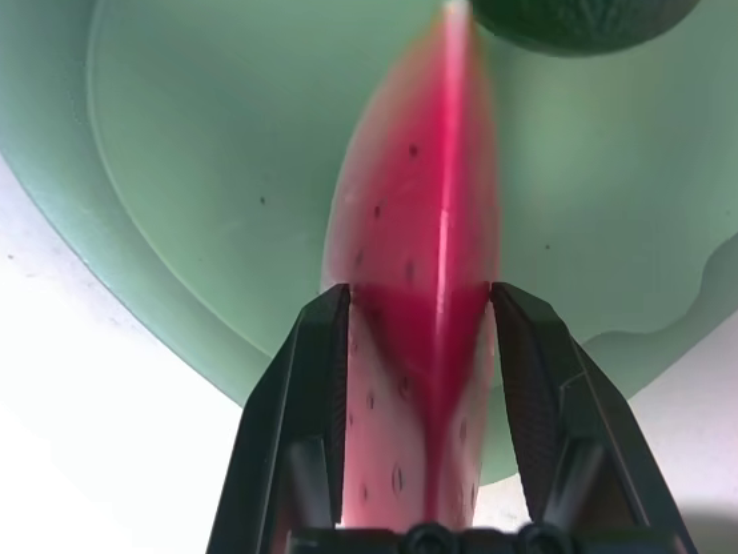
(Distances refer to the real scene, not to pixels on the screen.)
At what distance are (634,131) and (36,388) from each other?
0.636 feet

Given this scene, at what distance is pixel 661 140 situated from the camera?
14.7cm

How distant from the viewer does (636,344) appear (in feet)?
0.531

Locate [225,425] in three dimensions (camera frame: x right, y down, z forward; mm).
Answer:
(-46, 47, 168)

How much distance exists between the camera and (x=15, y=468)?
0.558ft

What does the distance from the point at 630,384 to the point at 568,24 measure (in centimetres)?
11.5

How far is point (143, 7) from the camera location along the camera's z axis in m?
0.134

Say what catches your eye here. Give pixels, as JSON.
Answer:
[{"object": "watermelon wedge", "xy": [420, 296]}]

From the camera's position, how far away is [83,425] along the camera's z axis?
16.7 cm

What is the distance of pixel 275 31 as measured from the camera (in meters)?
0.137

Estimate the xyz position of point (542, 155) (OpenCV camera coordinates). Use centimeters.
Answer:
(4.9, -3.5, 14.7)

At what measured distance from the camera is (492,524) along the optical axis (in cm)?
17.8

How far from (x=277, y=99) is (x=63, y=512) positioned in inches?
5.96

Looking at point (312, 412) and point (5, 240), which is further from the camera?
point (5, 240)

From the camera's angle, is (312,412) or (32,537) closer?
(312,412)

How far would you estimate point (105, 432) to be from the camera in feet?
0.549

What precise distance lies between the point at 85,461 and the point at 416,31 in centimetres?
16.5

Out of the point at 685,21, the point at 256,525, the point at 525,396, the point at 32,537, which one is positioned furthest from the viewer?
the point at 32,537
